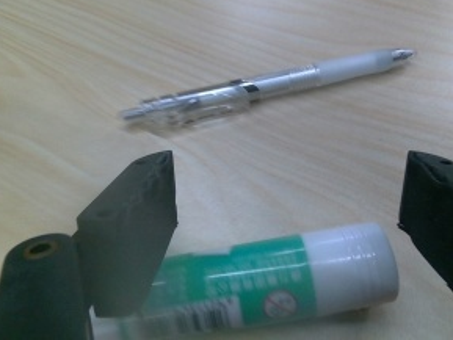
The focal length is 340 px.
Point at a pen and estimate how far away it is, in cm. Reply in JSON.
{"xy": [173, 110], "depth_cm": 15.7}
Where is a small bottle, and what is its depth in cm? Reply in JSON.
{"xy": [323, 273], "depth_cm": 9.6}
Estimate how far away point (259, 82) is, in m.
0.16
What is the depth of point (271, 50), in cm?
18.8
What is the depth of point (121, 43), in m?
0.20
